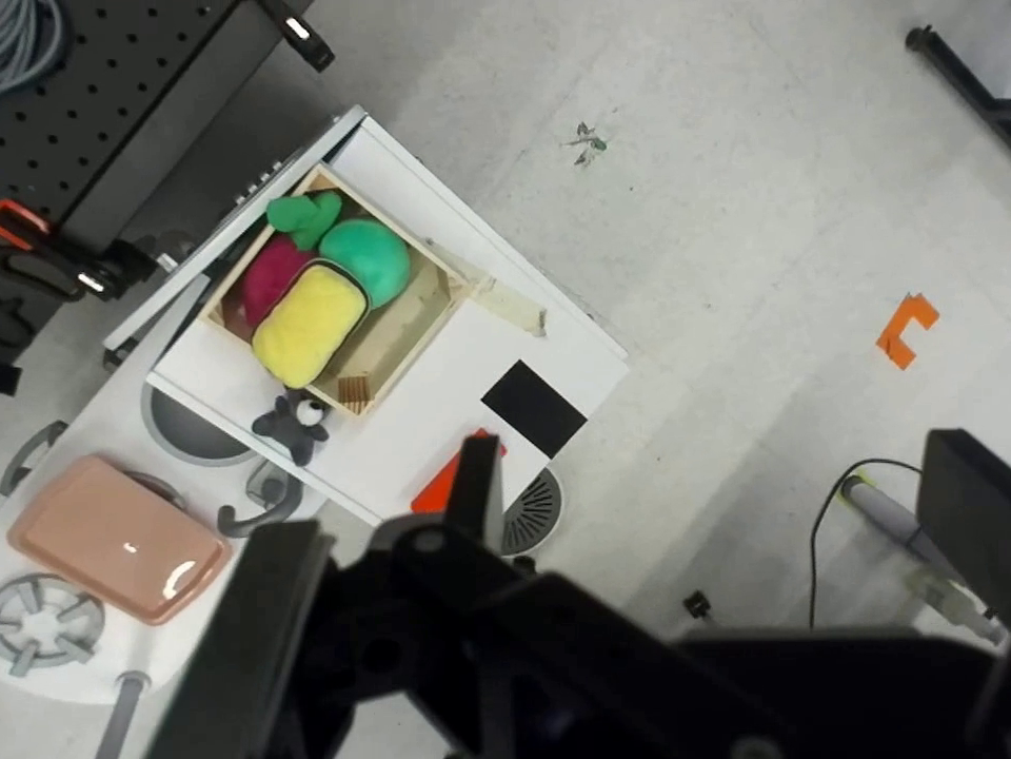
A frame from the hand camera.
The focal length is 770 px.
estimated depth of the rounded green soft toy located at <359, 244> (inches) ... 20.5
range to the grey soft toy located at <289, 423> (inches) ... 22.8
width (the rounded green soft toy located at <359, 244>) (inches) ... 1.6
longest side of the rounded green soft toy located at <359, 244> (inches) ... 2.4
